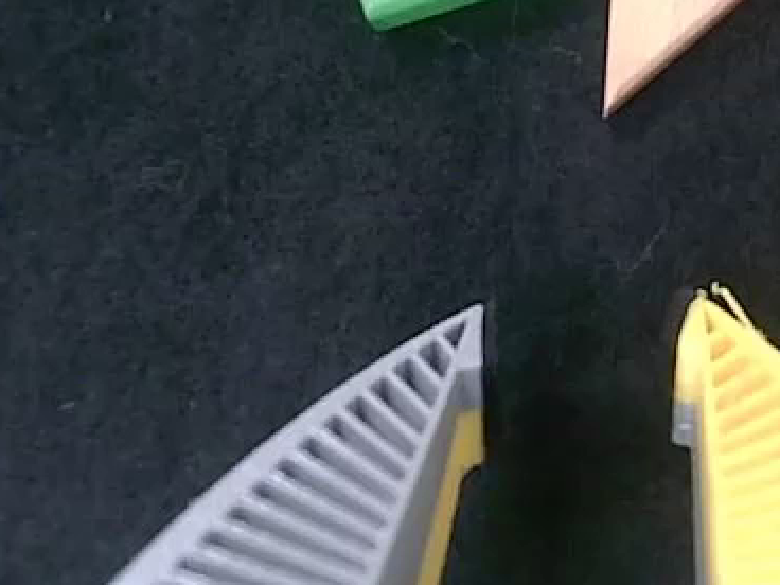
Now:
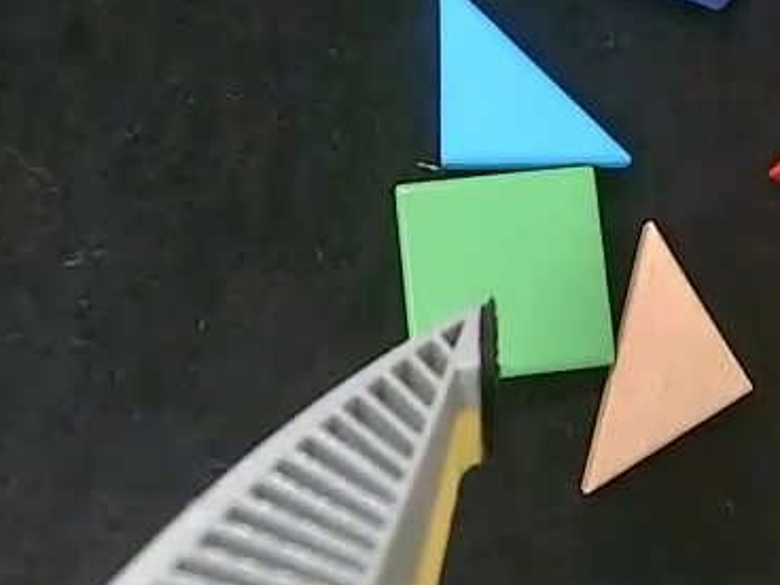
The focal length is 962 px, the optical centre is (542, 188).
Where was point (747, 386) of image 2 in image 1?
out of view
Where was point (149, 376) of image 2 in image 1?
[56, 82]
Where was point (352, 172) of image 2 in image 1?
out of view
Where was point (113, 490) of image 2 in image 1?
[40, 221]
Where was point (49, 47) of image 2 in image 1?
out of view
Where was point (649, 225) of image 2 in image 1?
out of view
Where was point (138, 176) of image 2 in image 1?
out of view
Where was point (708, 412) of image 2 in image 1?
out of view
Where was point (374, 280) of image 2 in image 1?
out of view
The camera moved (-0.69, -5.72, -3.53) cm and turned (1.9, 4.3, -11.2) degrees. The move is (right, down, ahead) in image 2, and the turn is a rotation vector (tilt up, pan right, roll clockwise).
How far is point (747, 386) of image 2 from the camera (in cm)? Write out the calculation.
Same point in image 1: out of view, so can't triangulate
Depth by eye ~ 16.9 cm
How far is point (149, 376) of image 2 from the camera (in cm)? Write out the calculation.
Same point in image 1: (56, 82)
Lens distortion: small
Without the rotation = (56, 82) rotated by (-1.9, -4.3, 11.2) degrees = (-7, 8)
Disparity in y = 8 - 376 = -368 px
Pixels from centre = 8 - 188 = -180 px
Depth = (focal length * move down - pixels from centre * move ahead) / disparity = (962 * (-5.72) - (-180) * (-3.53)) / (-368) = (-5502.64 - 635.4) / (-368) = -6138.04 / (-368) = 16.7 cm
